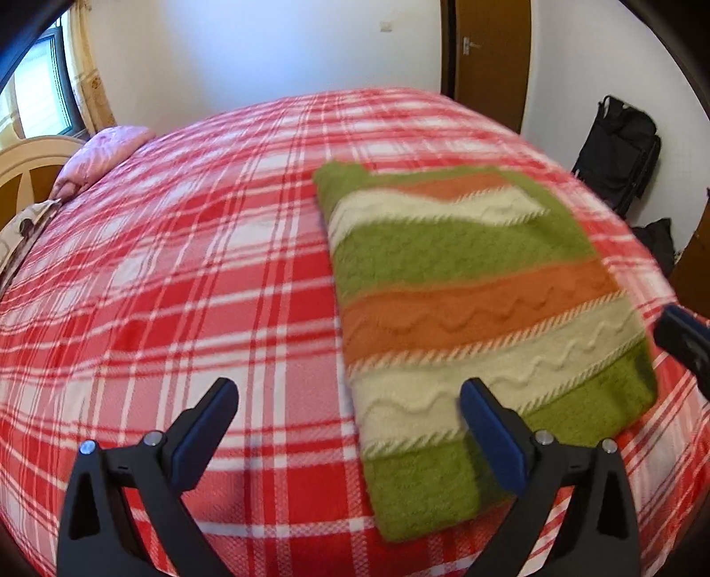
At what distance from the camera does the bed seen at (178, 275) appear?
About 22.8 centimetres.
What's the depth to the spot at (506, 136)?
Its depth is about 43.7 centimetres.
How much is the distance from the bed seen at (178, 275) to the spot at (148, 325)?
Best guess: 5.9 centimetres.
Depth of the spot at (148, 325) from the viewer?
Its depth is about 19.1 centimetres.
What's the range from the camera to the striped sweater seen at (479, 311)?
The camera is 13.9 centimetres from the striped sweater seen at (479, 311).
